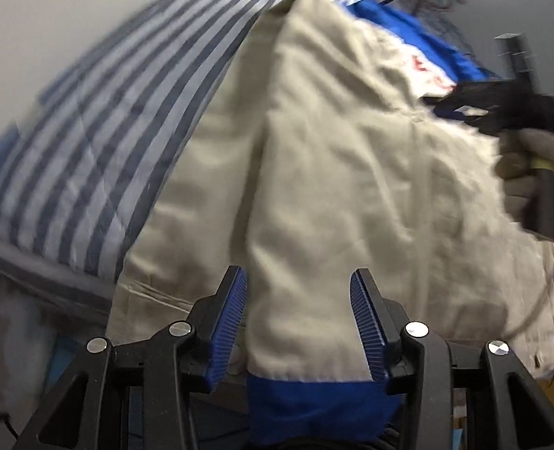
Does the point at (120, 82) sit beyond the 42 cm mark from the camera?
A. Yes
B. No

B.

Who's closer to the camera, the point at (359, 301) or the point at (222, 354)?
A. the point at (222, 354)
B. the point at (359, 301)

A.

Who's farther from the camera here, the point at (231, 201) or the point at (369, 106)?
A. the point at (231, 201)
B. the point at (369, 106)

B.

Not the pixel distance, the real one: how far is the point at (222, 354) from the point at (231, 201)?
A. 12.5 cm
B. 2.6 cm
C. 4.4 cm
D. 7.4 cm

A.

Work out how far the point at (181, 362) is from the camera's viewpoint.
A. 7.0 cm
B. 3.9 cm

A.

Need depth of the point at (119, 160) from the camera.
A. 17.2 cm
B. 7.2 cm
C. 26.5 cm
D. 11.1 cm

A.

